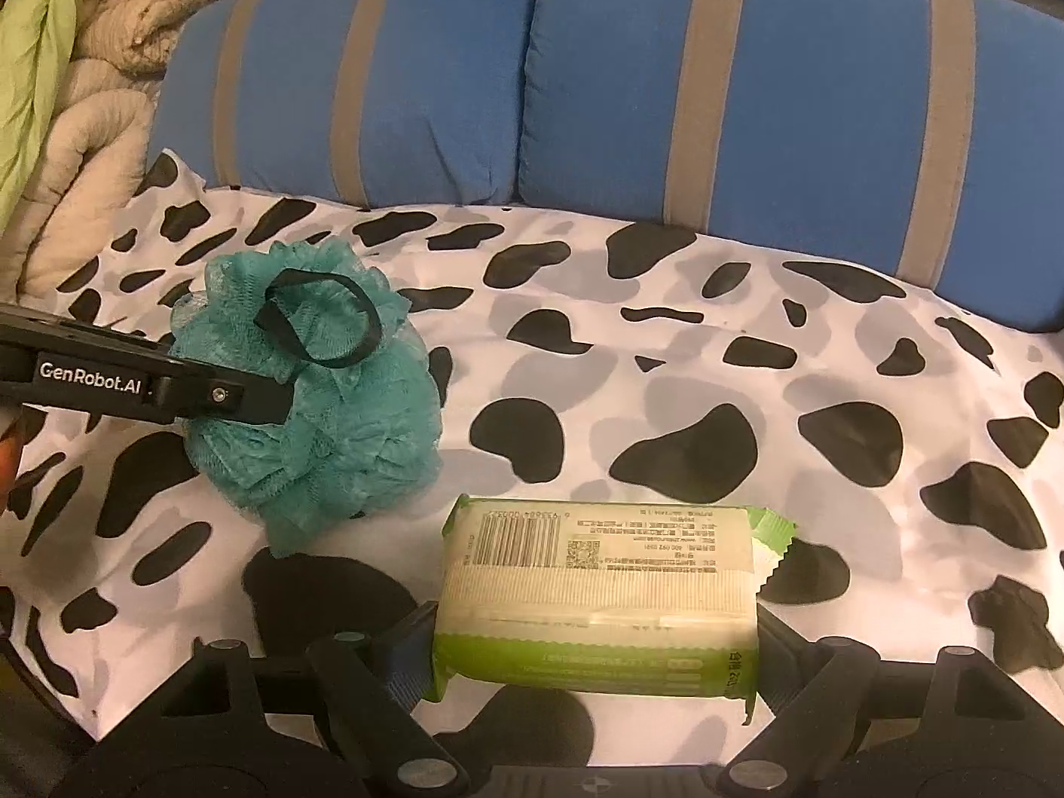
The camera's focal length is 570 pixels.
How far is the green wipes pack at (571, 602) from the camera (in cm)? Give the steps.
Actual size ≈ 7.2 cm
Edge pixels: (440, 598), (756, 610)
Apparent size = √((756 - 440)² + (610 - 598)²) = 316 px
Distance from the camera = focal length · actual size / apparent size = 570 · 7.2 / 316 = 13.0 cm
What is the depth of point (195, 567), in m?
0.25
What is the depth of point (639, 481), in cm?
30.2
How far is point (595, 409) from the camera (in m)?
0.34
